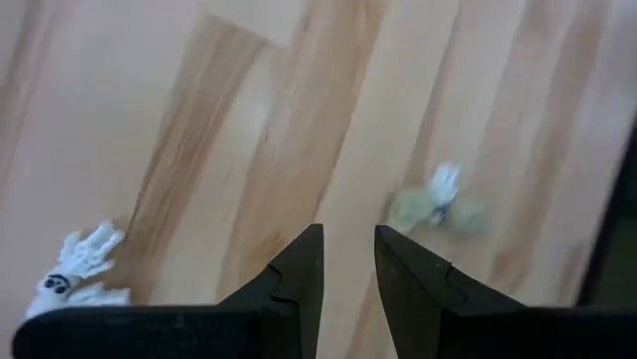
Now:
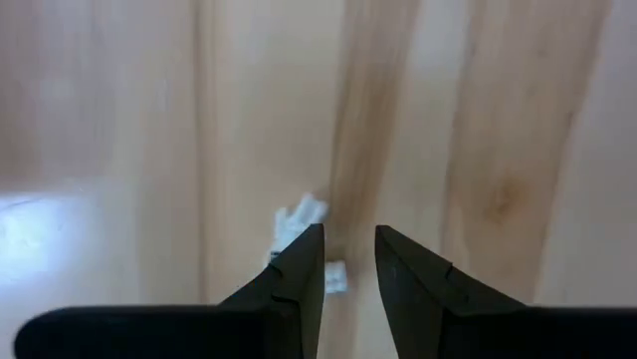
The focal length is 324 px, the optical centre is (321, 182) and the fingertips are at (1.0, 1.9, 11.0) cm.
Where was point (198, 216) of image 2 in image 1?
out of view
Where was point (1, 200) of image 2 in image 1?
out of view
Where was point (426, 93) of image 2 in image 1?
[227, 162]
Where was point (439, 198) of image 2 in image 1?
[224, 241]
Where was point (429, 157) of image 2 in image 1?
[222, 209]
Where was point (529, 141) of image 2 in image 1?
[292, 210]
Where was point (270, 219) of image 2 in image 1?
[59, 241]
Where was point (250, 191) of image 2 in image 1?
[41, 212]
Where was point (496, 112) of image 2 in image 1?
[274, 186]
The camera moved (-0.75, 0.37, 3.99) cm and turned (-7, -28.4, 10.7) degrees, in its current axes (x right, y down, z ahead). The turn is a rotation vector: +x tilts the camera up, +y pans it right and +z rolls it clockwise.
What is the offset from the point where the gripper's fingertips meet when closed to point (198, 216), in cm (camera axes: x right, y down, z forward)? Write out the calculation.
In image 1: out of view, so can't triangulate
Depth by eye ≈ 13.9 cm
Right of the camera = (x − centre x) × depth ÷ focal length = (198 − 321) × 13.9 ÷ 324 = -5.3 cm
Down from the camera = (y − centre y) × depth ÷ focal length = (216 − 182) × 13.9 ÷ 324 = 1.5 cm
Offset = (right, down, depth) − fingertips = (-5.3, 1.5, 13.9) − (1.0, 1.9, 11.0) = (-6.3, -0.4, 2.9) cm
Between the fingers? no
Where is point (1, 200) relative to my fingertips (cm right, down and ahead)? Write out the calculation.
In image 1: out of view, so can't triangulate
Depth by eye ≈ 14.9 cm
Right of the camera ≈ -14.9 cm
Down from the camera ≈ 0.9 cm
Offset = (right, down, depth) − fingertips = (-14.9, 0.9, 14.9) − (1.0, 1.9, 11.0) = (-15.9, -1.0, 3.9) cm
Between the fingers? no
